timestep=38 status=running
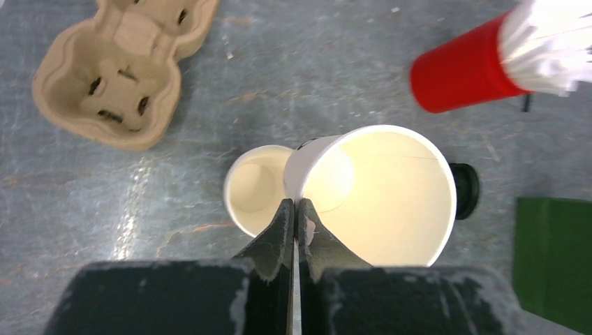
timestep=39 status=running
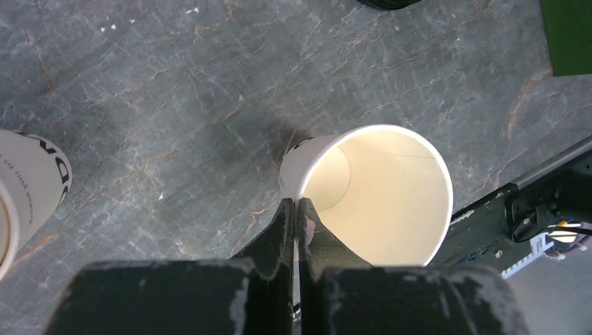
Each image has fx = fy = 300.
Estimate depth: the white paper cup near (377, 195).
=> 8.2 inches
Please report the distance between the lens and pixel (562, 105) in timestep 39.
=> 15.6 inches
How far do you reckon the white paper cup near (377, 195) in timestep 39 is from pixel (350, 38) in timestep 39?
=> 6.2 inches
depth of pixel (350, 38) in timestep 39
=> 11.0 inches
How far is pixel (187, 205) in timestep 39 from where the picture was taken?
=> 10.1 inches
